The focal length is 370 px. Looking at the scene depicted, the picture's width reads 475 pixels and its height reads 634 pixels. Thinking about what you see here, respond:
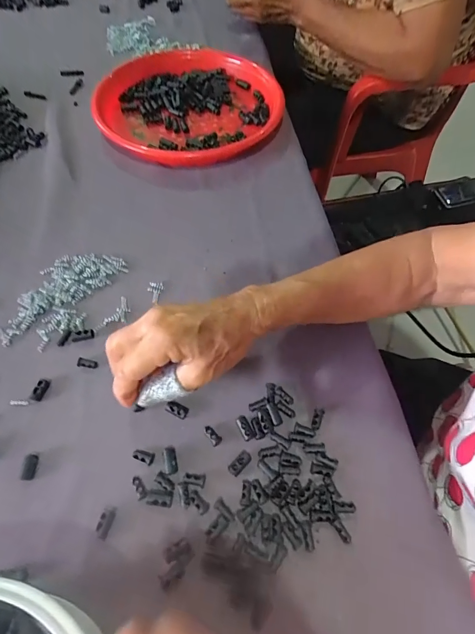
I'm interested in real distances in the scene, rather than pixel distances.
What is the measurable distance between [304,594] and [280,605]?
0.058 ft

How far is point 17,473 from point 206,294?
0.219 m

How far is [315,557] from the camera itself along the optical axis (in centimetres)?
26.1

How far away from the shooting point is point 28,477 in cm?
28.3

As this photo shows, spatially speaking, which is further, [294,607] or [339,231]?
[339,231]

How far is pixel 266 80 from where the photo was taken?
53.0cm

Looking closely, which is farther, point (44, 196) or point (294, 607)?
point (44, 196)

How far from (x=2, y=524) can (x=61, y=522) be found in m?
0.040

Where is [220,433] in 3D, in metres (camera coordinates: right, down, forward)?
(-0.014, 0.096, 0.308)

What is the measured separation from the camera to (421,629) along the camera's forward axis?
247 millimetres

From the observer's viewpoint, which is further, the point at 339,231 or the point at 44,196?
the point at 339,231

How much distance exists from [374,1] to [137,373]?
623 millimetres

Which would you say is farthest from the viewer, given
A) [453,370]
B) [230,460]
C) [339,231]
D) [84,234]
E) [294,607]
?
[339,231]

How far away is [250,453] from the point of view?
0.981 feet

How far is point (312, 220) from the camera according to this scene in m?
0.416

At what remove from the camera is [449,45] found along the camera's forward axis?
0.590m

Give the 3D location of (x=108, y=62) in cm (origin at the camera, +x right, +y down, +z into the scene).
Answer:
(-20.0, -39.6, 58.3)

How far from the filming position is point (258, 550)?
0.860 feet

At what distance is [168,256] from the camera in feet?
1.303

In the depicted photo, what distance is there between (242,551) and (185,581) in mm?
42

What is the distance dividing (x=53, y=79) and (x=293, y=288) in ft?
1.700

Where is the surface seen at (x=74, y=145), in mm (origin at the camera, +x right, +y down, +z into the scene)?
(-207, -217, 475)

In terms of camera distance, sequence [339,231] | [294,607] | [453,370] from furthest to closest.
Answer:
[339,231] → [453,370] → [294,607]
